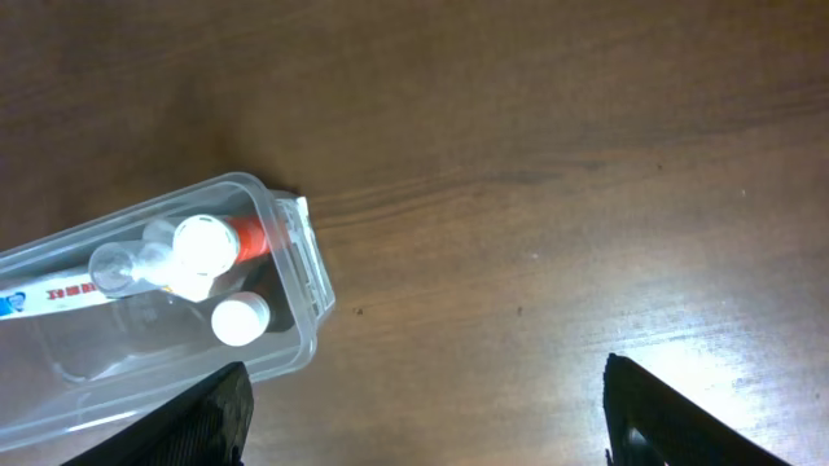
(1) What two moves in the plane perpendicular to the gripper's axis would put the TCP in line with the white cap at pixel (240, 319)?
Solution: Aligning the claw with the white cap at pixel (240, 319) in the tool frame takes 0.104 m left and 0.082 m down.
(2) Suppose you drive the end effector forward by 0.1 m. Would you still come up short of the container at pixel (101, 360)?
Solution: yep
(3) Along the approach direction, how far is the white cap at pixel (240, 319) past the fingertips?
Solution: I'd say 0.136 m.
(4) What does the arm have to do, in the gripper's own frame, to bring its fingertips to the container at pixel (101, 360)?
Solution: The TCP reaches the container at pixel (101, 360) after a tool-frame translation of 0.295 m left, 0.204 m down and 0.235 m forward.
